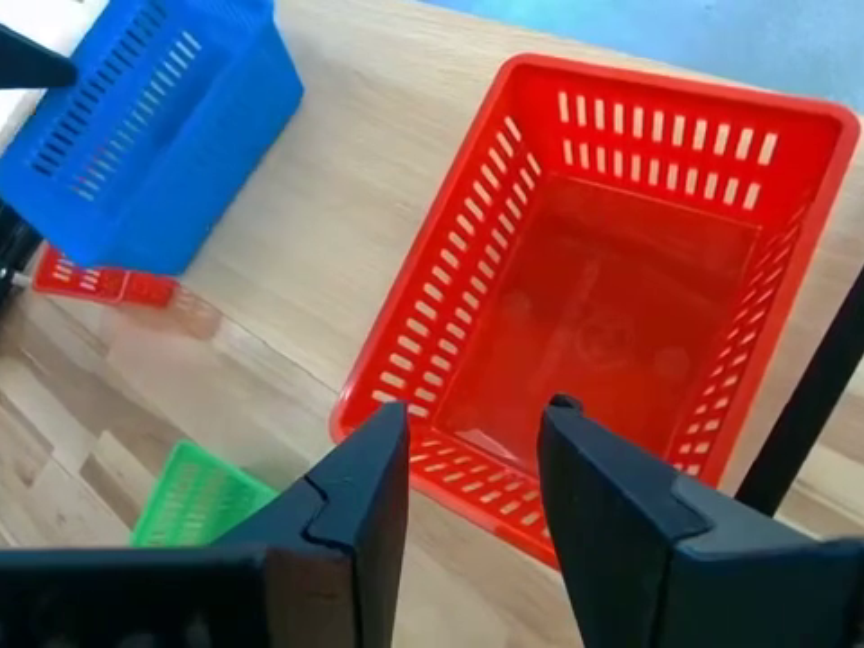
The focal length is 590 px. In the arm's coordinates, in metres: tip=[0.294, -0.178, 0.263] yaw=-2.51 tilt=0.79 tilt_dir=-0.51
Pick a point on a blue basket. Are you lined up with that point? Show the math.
Blue basket: pixel (125, 168)
Going straight down, the gripper lands at: (614, 502)
Offset right in the picture ≈ -0.246 m
Offset up in the picture ≈ 0.187 m
Picture right, in the arm's axes = (cos(yaw), sin(yaw)) = (cos(-2.51), sin(-2.51)) = (-0.807, -0.590)
Picture up, in the arm's axes = (-sin(yaw), cos(yaw)) = (0.590, -0.807)
Move = offset right × picture right + offset up × picture up = -0.246 × (-0.807, -0.590) + 0.187 × (0.590, -0.807) = (0.309, -0.006) m
New position = tip + move = (0.294, -0.178) + (0.309, -0.006) = (0.603, -0.184) m
Distance to move = √(0.309² + (-0.006)²) = 0.309 m
Lined up (within 0.02 m)? 0.309 ≥ 0.02, so no
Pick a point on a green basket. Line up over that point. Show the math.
Green basket: pixel (207, 495)
Going straight down, the gripper lands at: (614, 502)
Offset right in the picture ≈ -0.290 m
Offset up in the picture ≈ 0.008 m
Picture right, in the arm's axes = (cos(yaw), sin(yaw)) = (cos(-2.51), sin(-2.51)) = (-0.807, -0.590)
Picture up, in the arm's axes = (-sin(yaw), cos(yaw)) = (0.590, -0.807)
Move = offset right × picture right + offset up × picture up = -0.290 × (-0.807, -0.590) + 0.008 × (0.590, -0.807) = (0.239, 0.165) m
New position = tip + move = (0.294, -0.178) + (0.239, 0.165) = (0.533, -0.013) m
Distance to move = √(0.239² + 0.165²) = 0.290 m
Already lined up (within 0.02 m)? 0.290 ≥ 0.02, so no
